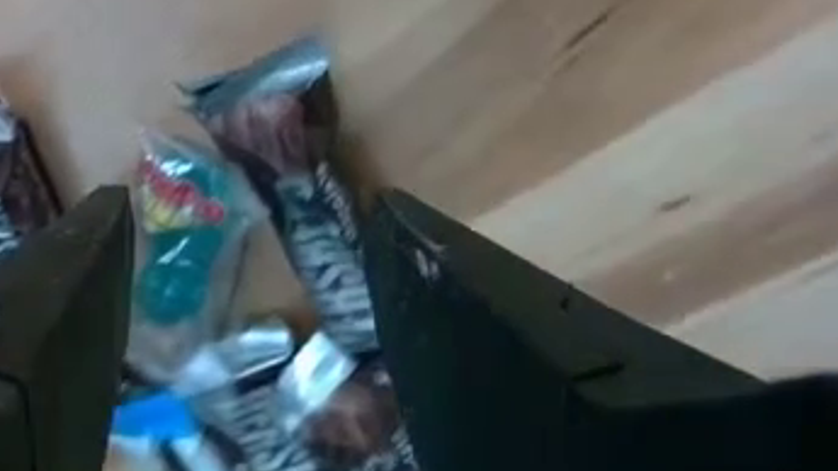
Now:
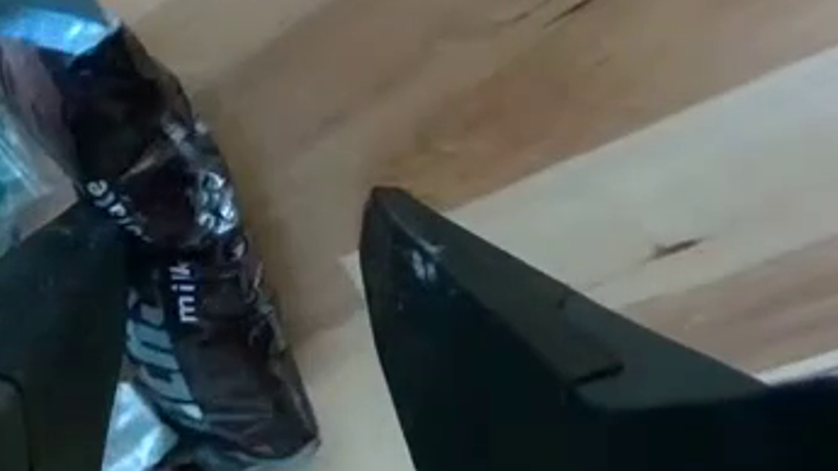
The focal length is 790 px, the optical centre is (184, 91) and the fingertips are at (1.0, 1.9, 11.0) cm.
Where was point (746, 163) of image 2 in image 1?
[706, 146]
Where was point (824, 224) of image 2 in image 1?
[770, 180]
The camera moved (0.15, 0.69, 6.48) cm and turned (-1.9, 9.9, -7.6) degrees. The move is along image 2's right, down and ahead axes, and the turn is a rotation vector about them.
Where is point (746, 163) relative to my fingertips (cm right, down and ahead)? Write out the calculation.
In image 1: (706, 146)
Lens distortion: small
Without the rotation = (706, 146) rotated by (1.9, -9.9, 7.6) degrees = (519, 170)
Parallax in x = 519 − 746 = -227 px
Pixels from centre = 519 − 184 = 335 px
Depth = (focal length × move right − pixels from centre × move ahead) ÷ parallax = (790 × 0.15 − 335 × 6.48) ÷ (-227) = (118.5 − 2170.8) ÷ (-227) = -2052.3 ÷ (-227) = 9.0 cm
Right of the camera = (x − centre x) × depth ÷ focal length = (746 − 184) × 9.0 ÷ 790 = 6.4 cm
Down from the camera = (y − centre y) × depth ÷ focal length = (163 − 91) × 9.0 ÷ 790 = 0.8 cm
From the fingertips = (right, down, depth) − fingertips = (6.4, 0.8, 9.0) − (1.0, 1.9, 11.0) = (5.4, -1.1, -2.0) cm
Between the fingers? no
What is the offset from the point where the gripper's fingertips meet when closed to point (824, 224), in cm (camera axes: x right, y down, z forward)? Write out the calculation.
In image 1: (770, 180)
Lens distortion: small
Without the rotation = (770, 180) rotated by (1.9, -9.9, 7.6) degrees = (566, 206)
Parallax in x = 566 − 824 = -258 px
Pixels from centre = 566 − 184 = 382 px
Depth = (focal length × move right − pixels from centre × move ahead) ÷ parallax = (790 × 0.15 − 382 × 6.48) ÷ (-258) = (118.5 − 2475.36) ÷ (-258) = -2356.86 ÷ (-258) = 9.1 cm
Right of the camera = (x − centre x) × depth ÷ focal length = (824 − 184) × 9.1 ÷ 790 = 7.4 cm
Down from the camera = (y − centre y) × depth ÷ focal length = (224 − 91) × 9.1 ÷ 790 = 1.5 cm
From the fingertips = (right, down, depth) − fingertips = (7.4, 1.5, 9.1) − (1.0, 1.9, 11.0) = (6.4, -0.4, -1.9) cm
Between the fingers? no
